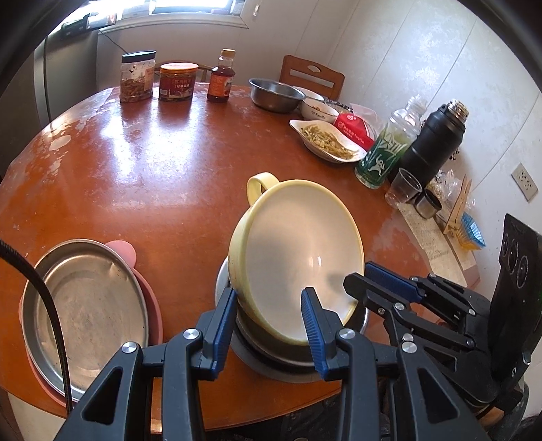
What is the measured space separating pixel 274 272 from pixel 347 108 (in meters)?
0.745

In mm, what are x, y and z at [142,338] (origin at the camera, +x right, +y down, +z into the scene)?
(-99, 87, 121)

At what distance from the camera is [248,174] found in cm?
32.6

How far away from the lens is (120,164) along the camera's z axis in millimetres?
264

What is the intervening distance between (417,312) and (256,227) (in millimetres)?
284

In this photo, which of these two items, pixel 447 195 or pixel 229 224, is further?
pixel 447 195

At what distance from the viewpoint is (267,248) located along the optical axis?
0.513 feet

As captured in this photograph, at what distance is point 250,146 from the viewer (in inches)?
15.14

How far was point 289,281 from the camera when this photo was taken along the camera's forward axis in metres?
0.162

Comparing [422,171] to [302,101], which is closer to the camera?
[422,171]

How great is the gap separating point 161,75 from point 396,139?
1.826 ft

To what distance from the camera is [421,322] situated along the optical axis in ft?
0.308

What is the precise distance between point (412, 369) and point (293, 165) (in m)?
0.367

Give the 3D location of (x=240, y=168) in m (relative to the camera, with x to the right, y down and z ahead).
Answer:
(-0.048, -0.083, 0.331)

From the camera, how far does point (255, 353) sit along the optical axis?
131 millimetres

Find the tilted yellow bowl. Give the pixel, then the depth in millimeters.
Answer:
[294,253], 172 millimeters

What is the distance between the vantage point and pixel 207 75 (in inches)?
40.46
